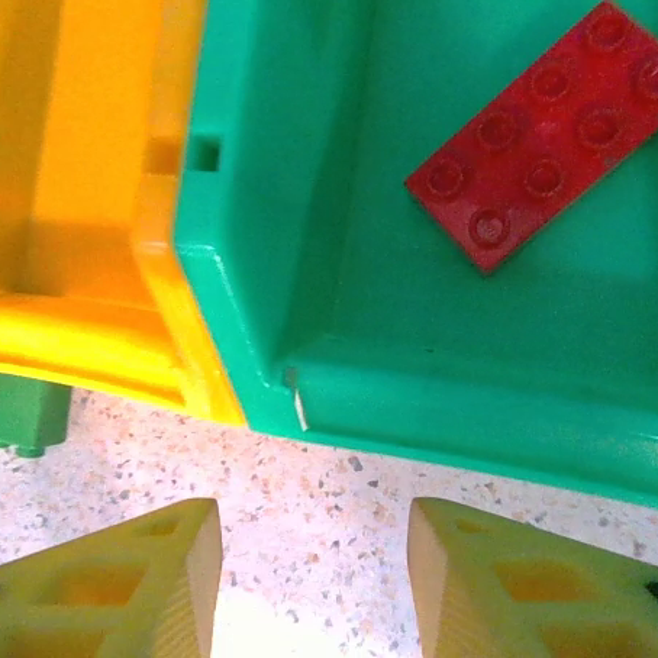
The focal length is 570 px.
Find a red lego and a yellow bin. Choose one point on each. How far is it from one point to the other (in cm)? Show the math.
Red lego: pixel (607, 86), depth: about 13.2 cm
Yellow bin: pixel (15, 93), depth: about 19.5 cm
Gap across the image: about 17.3 cm
Depth gap = 19.5 - 13.2 = 6.3 cm
Straight-line distance = sqrt(gap across the image^2 + depth gap^2) = sqrt(17.3^2 + 6.3^2) = 18.4 cm
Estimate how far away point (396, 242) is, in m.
0.16
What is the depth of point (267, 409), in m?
0.13
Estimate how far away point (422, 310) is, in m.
0.16
